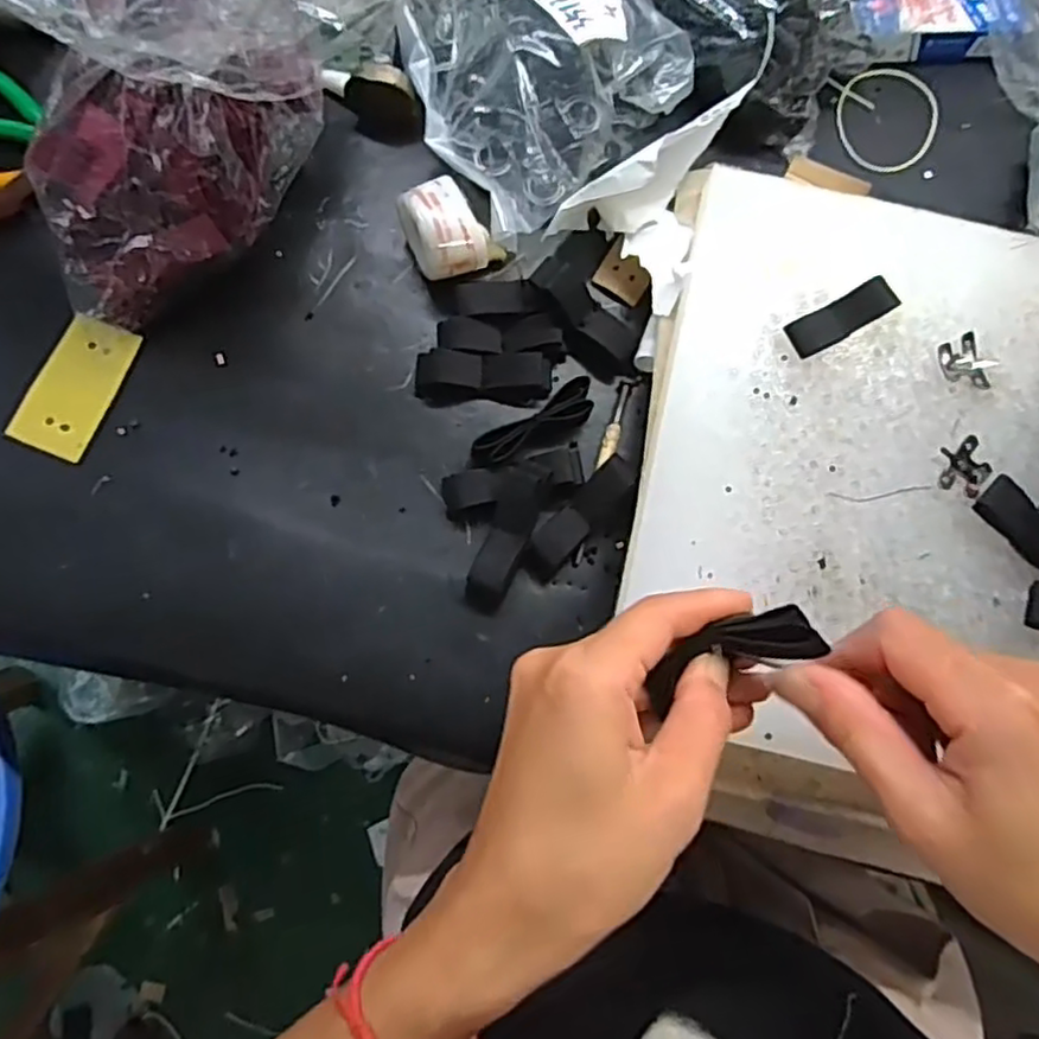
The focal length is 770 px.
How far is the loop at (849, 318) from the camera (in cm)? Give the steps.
Opposite edges: (790, 346), (893, 290)
Actual size ≈ 5.4 cm
Size in pixels = √((893 − 790)² + (346 − 290)²) = 117 px
Depth = focal length × actual size / size in pixels = 770 × 5.4 / 117 = 35.5 cm
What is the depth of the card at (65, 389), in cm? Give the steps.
Opposite edges: (109, 324), (39, 452)
Actual size ≈ 6.9 cm
Size in pixels = √((109 − 39)² + (452 − 324)²) = 146 px
Depth = focal length × actual size / size in pixels = 770 × 6.9 / 146 = 36.4 cm
